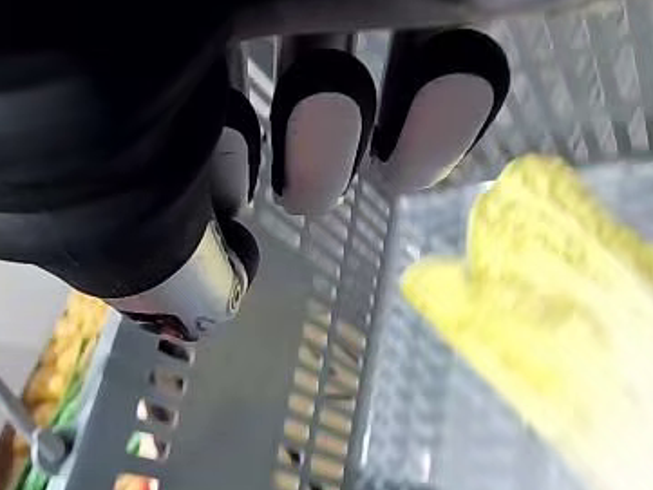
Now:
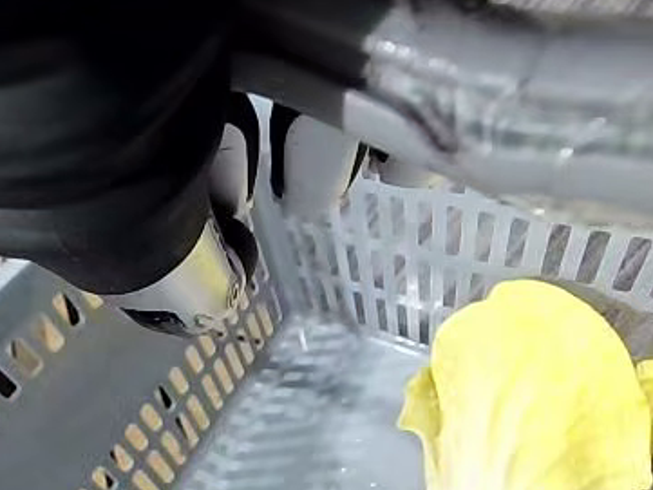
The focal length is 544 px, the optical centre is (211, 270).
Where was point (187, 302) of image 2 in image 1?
on the gripper
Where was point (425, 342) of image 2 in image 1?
hidden
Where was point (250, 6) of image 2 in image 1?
on the gripper
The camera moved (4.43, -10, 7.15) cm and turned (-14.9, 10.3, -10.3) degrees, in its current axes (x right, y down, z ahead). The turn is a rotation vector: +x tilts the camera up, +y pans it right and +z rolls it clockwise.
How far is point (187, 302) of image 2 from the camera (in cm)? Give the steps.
Match in image 1: it moves with the camera, so can't triangulate
Depth by eye ≈ 9.1 cm
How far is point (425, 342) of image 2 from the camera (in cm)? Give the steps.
Match in image 1: hidden, so can't triangulate
Depth by eye ≈ 32.3 cm
